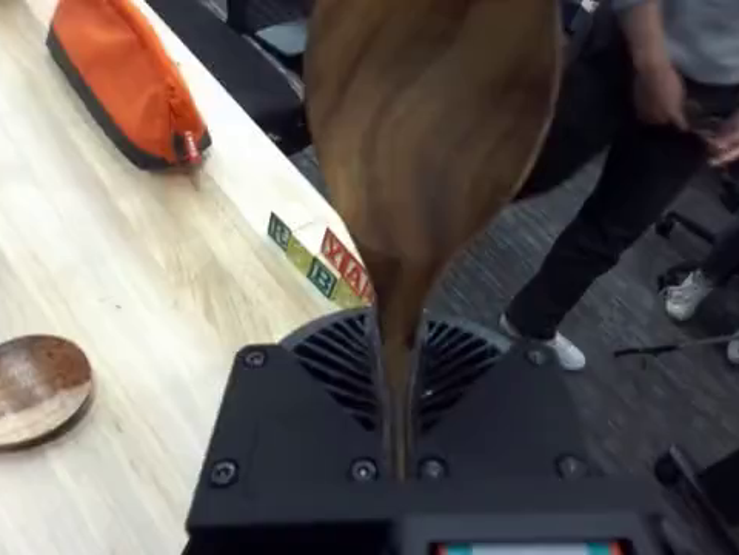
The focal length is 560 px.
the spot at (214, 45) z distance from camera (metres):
1.397
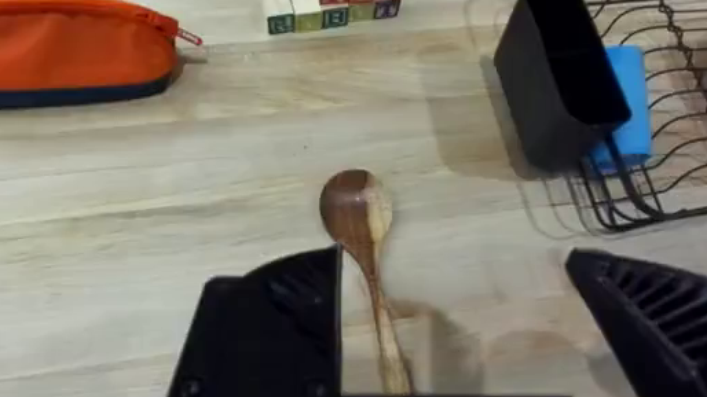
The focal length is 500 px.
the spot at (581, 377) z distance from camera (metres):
0.453
